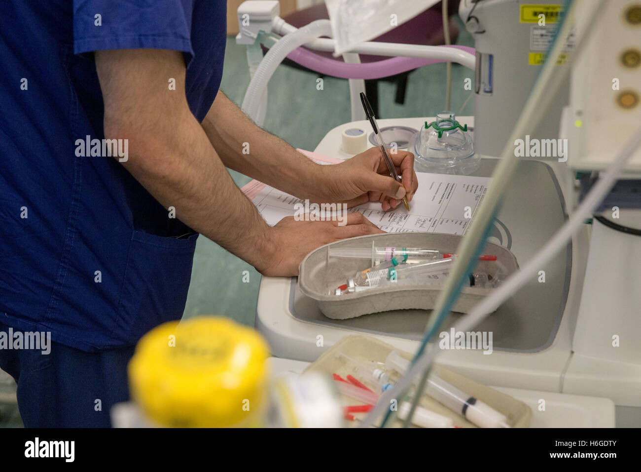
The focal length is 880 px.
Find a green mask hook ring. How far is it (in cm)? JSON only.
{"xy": [445, 128], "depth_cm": 115.7}
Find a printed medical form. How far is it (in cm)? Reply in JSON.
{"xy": [422, 214], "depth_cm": 103.1}
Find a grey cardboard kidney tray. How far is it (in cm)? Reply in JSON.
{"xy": [389, 294], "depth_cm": 86.5}
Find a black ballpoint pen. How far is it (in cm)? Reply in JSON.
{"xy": [380, 143], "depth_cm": 114.3}
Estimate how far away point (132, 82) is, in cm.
80.1
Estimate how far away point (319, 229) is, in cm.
98.5
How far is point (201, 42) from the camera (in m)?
0.927
